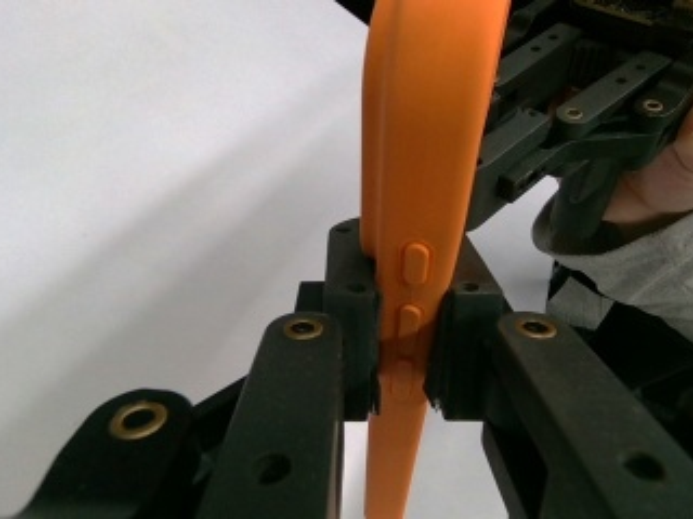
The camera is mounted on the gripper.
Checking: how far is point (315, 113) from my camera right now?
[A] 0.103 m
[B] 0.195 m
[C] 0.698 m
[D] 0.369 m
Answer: [D] 0.369 m
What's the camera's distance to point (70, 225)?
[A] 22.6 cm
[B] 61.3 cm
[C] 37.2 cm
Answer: [A] 22.6 cm
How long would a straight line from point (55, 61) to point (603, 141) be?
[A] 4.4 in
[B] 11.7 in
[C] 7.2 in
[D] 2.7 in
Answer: [B] 11.7 in
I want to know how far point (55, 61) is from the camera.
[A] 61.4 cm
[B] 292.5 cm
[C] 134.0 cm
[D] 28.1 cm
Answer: [D] 28.1 cm
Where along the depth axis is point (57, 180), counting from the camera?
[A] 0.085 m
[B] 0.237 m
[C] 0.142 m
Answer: [B] 0.237 m
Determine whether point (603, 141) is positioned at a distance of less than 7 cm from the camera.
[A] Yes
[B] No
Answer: [B] No
